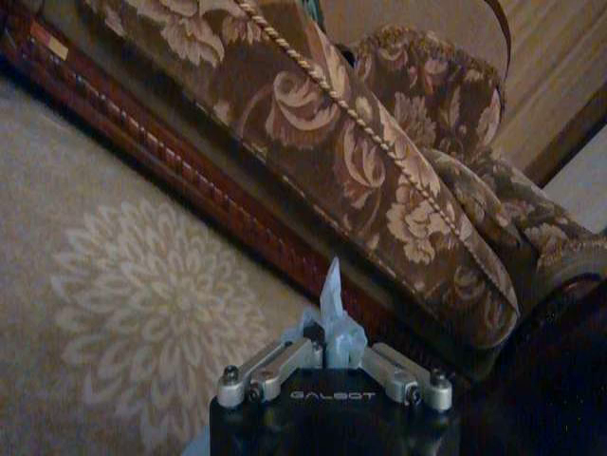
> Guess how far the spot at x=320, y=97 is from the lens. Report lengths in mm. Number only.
589
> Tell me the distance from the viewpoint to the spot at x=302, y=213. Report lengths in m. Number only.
0.774
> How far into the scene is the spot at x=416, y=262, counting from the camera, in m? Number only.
0.780
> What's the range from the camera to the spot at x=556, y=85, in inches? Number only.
91.1
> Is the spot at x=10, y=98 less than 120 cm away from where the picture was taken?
yes
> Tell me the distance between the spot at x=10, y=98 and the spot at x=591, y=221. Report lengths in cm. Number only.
282.5
